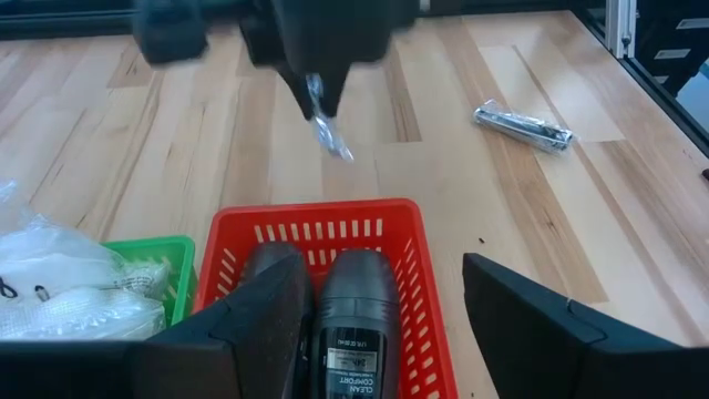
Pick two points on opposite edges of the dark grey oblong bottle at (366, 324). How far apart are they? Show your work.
Physical span ≈ 4.3 cm
Opposite edges: (315, 323), (399, 325)
Apparent span = √((399 - 315)² + (325 - 323)²) = 84 px
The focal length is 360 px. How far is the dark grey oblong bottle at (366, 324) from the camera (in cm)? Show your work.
Depth = focal length · physical span / apparent span = 360 · 4.3 / 84 = 18.4 cm
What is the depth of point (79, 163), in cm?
30.3
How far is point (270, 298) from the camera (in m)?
0.073
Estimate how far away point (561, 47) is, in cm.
39.7
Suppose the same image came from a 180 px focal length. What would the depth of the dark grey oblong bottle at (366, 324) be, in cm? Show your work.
Depth = focal length · physical span / apparent span = 180 · 4.3 / 84 = 9.2 cm
